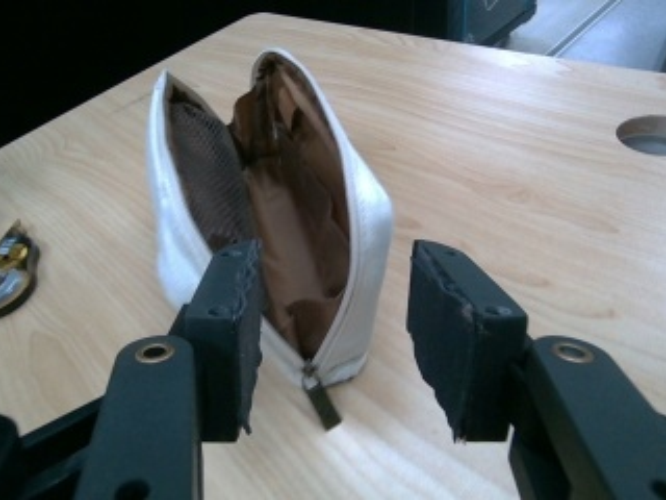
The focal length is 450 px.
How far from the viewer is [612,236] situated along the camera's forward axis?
0.899 ft

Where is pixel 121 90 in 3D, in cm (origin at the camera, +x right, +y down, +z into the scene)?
(-26.6, -20.1, 54.8)

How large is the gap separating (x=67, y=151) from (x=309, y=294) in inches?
14.01

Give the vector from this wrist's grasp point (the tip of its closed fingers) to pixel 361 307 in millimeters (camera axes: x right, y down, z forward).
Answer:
(12, 16, 81)

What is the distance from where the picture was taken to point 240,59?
1.798 feet

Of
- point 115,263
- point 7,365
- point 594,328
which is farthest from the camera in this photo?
point 115,263

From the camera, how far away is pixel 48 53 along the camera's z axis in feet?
2.169

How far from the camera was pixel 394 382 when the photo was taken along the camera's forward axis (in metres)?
0.230

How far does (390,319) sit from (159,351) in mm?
197

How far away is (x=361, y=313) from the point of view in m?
0.197

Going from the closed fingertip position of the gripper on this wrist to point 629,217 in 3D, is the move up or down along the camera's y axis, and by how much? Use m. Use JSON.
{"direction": "up", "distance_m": 0.028}

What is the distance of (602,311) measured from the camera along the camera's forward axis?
24.1 centimetres

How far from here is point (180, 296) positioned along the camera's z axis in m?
0.173

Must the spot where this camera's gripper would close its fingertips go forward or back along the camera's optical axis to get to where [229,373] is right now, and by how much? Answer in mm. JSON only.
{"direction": "back", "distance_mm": 39}

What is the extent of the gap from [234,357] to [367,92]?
40.5 cm

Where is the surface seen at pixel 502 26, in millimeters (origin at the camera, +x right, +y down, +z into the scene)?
(639, -848, 1758)

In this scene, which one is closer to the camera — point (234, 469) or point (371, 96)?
point (234, 469)

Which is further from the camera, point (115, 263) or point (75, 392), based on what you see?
point (115, 263)

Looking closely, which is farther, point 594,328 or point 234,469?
point 594,328

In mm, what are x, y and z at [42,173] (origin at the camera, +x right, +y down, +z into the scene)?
(-296, -77, 436)

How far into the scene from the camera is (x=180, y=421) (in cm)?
5.5

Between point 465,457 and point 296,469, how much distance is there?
7.5cm

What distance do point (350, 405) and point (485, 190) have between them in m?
0.178

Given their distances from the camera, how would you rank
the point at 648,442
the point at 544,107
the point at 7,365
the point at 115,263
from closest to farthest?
the point at 648,442 → the point at 7,365 → the point at 115,263 → the point at 544,107

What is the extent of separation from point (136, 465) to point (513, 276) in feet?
0.818

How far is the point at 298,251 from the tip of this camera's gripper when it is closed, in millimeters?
189

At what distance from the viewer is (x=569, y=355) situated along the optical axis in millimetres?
72
